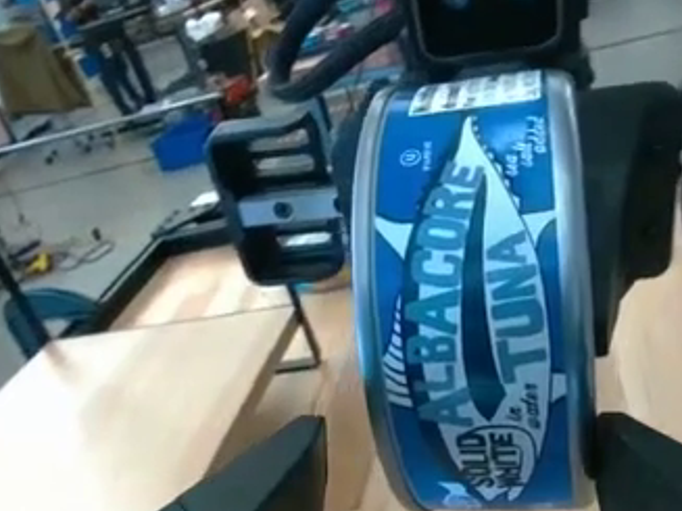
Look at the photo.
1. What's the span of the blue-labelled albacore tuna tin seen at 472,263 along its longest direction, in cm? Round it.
7 cm
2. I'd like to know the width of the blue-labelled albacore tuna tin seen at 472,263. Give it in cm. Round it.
3 cm
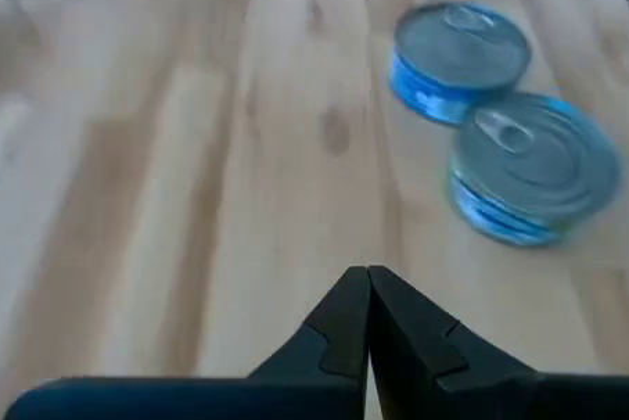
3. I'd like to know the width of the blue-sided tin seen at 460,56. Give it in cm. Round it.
8 cm
